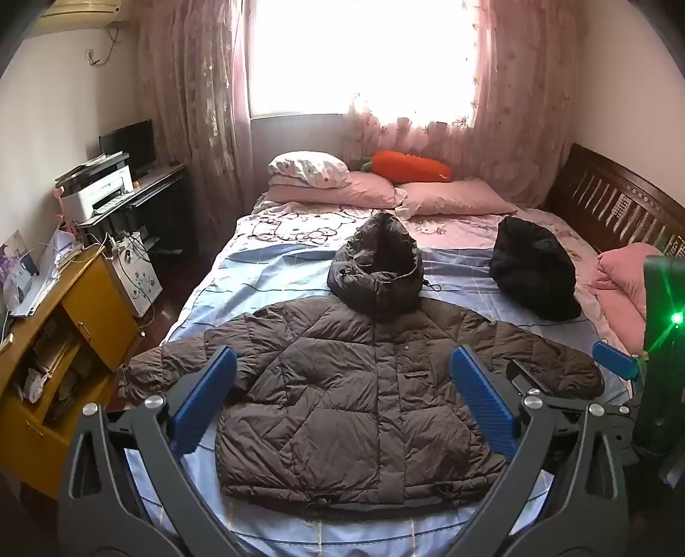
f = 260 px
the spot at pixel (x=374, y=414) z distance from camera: 0.44 m
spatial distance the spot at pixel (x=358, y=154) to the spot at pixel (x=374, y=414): 1.42 m
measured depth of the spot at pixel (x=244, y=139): 1.40 m
